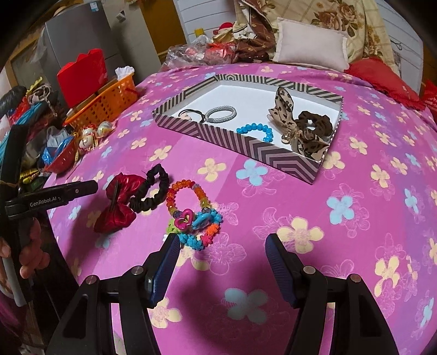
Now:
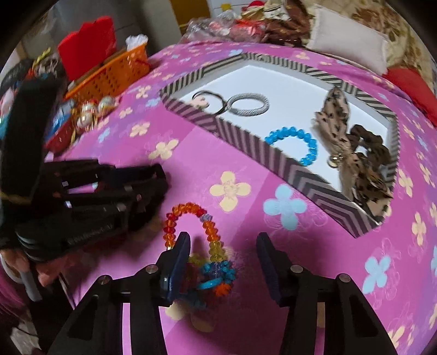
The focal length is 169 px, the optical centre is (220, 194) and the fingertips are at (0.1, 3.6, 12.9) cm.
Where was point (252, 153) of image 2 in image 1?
[225, 144]
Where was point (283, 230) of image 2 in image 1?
[252, 186]
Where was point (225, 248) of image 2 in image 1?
[212, 204]
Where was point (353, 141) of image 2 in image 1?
[300, 122]
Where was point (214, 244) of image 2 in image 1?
[203, 200]
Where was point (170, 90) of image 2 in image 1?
[160, 110]
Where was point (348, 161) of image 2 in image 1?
[295, 135]
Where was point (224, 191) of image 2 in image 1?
[208, 170]
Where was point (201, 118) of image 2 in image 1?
[186, 127]
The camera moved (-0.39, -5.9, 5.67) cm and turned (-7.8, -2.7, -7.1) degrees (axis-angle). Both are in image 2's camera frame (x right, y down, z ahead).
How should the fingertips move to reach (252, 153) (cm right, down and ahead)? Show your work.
In image 1: (225, 144)
Lens distortion: small
Corrected for the turn = (225, 144) rotated by (7.8, 2.7, 7.1) degrees = (241, 119)
Disparity in y = 119 - 153 = -34 px
Pixels from centre = 119 - 194 = -75 px
Depth = (focal length × move down - pixels from centre × move ahead) / disparity = (169 × (-5.9) - (-75) × 5.67) / (-34) = (-997.1 - (-425.25)) / (-34) = -571.85 / (-34) = 16.8 cm
Right of the camera ≈ 3.4 cm
Down from the camera ≈ -4.1 cm
Offset = (right, down, depth) - fingertips = (3.4, -4.1, 16.8) - (0.1, 3.6, 12.9) = (3.3, -7.7, 3.9) cm
Would closing now pinch that exact spot? no
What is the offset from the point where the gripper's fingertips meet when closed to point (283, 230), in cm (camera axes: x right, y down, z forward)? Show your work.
In image 1: (252, 186)
Lens distortion: small
Corrected for the turn = (252, 186) rotated by (7.8, 2.7, 7.1) degrees = (263, 167)
Disparity in y = 167 - 230 = -63 px
Pixels from centre = 167 - 194 = -27 px
Depth = (focal length × move down - pixels from centre × move ahead) / disparity = (169 × (-5.9) - (-27) × 5.67) / (-63) = (-997.1 - (-153.09)) / (-63) = -844.01 / (-63) = 13.4 cm
Right of the camera ≈ 5.4 cm
Down from the camera ≈ 3.1 cm
Offset = (right, down, depth) - fingertips = (5.4, 3.1, 13.4) - (0.1, 3.6, 12.9) = (5.3, -0.5, 0.5) cm
Would closing now pinch that exact spot? no
